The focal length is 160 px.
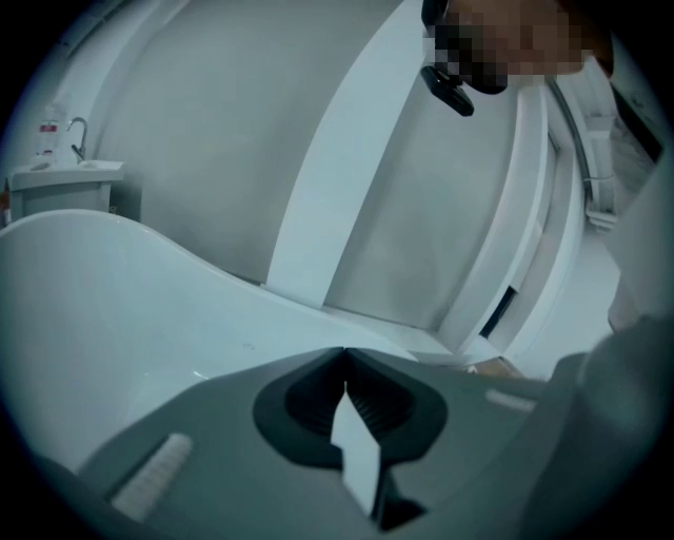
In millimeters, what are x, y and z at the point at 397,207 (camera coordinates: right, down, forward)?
(245, -267, 627)

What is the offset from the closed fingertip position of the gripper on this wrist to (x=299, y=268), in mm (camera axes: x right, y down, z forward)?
(-133, -58, 375)

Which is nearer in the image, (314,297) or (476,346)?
(314,297)

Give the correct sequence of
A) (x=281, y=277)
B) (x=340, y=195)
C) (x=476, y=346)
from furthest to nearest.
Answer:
(x=476, y=346)
(x=281, y=277)
(x=340, y=195)

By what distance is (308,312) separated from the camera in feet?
1.625

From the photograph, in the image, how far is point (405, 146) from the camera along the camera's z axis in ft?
1.760

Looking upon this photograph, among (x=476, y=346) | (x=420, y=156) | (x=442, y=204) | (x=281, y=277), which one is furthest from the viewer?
(x=476, y=346)

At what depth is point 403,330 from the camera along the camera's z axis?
82.3cm

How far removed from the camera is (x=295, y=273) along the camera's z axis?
1.605 feet

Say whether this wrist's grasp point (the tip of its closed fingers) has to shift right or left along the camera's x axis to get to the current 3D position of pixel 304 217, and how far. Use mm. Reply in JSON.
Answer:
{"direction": "left", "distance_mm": 107}

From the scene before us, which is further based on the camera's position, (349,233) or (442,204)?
(442,204)

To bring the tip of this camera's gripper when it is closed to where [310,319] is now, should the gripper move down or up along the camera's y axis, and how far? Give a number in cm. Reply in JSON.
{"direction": "down", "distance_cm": 10.6}

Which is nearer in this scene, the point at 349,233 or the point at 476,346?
the point at 349,233

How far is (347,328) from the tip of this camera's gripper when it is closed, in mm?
438

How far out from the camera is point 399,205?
2.051 feet

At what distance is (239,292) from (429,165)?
89.4cm

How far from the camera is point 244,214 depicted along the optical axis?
0.544m

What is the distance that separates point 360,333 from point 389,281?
321 millimetres

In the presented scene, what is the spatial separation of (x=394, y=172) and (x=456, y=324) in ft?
3.065

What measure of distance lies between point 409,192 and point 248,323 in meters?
0.794

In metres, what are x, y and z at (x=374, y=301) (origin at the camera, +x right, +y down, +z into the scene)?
(0.173, 0.156, 0.776)

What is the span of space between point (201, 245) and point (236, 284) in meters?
0.334

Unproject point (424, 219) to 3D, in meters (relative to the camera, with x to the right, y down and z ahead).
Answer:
(0.391, -0.230, 0.662)

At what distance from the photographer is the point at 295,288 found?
508mm

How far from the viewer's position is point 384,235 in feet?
2.180

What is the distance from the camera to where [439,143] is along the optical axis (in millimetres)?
540

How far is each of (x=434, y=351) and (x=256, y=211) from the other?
108.6 centimetres
